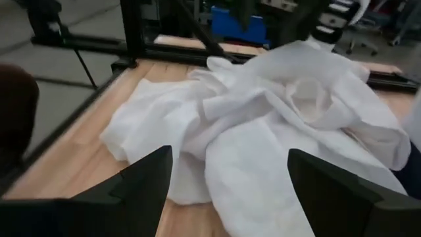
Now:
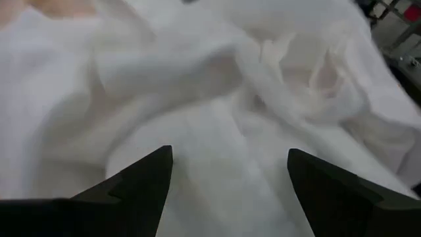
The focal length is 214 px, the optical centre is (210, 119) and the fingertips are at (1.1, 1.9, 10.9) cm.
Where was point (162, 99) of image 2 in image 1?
[231, 120]
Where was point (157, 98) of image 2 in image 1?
[229, 119]
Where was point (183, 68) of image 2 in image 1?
[240, 104]
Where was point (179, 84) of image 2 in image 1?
[238, 111]
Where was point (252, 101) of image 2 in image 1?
[279, 117]
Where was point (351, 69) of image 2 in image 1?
[341, 96]
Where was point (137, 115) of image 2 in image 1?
[220, 128]
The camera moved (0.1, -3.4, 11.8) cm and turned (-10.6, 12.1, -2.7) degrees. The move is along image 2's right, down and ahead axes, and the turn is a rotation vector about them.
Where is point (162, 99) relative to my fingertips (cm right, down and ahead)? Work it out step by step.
Match in image 1: (231, 120)
Lens distortion: small, but there's too little parallax to triangulate reliably
Estimated depth ≈ 13.6 cm
Right of the camera = (x - centre x) × depth / focal length = (162 - 210) × 13.6 / 214 = -3.1 cm
Down from the camera = (y - centre y) × depth / focal length = (99 - 119) × 13.6 / 214 = -1.3 cm
From the fingertips = (right, down, depth) - fingertips = (-3.1, -1.3, 13.6) - (1.1, 1.9, 10.9) = (-4.2, -3.2, 2.7) cm
Between the fingers? no
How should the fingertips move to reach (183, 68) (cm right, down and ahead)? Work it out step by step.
Match in image 1: (240, 104)
Lens distortion: small, but there's too little parallax to triangulate reliably
Estimated depth ≈ 13.0 cm
Right of the camera = (x - centre x) × depth / focal length = (183 - 210) × 13.0 / 214 = -1.6 cm
Down from the camera = (y - centre y) × depth / focal length = (68 - 119) × 13.0 / 214 = -3.1 cm
From the fingertips = (right, down, depth) - fingertips = (-1.6, -3.1, 13.0) - (1.1, 1.9, 10.9) = (-2.7, -5.0, 2.1) cm
Between the fingers? no
